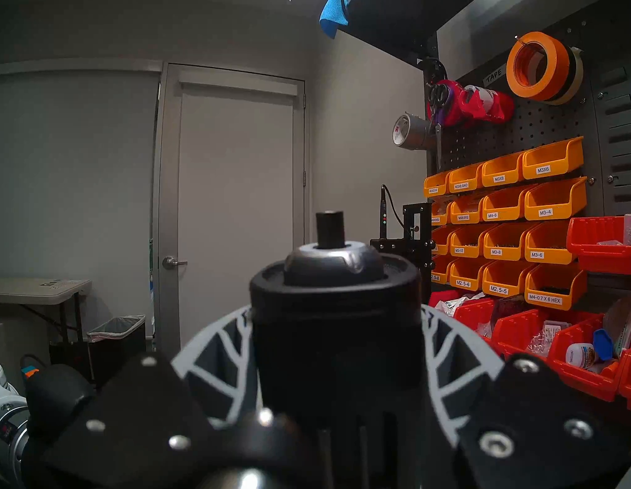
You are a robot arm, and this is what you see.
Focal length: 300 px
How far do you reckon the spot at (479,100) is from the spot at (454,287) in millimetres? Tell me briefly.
Best guess: 428 millimetres.
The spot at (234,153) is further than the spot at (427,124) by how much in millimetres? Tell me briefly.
Roughly 1504 millimetres farther from the camera.
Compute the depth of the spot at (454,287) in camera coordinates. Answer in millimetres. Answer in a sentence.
Its depth is about 707 millimetres.
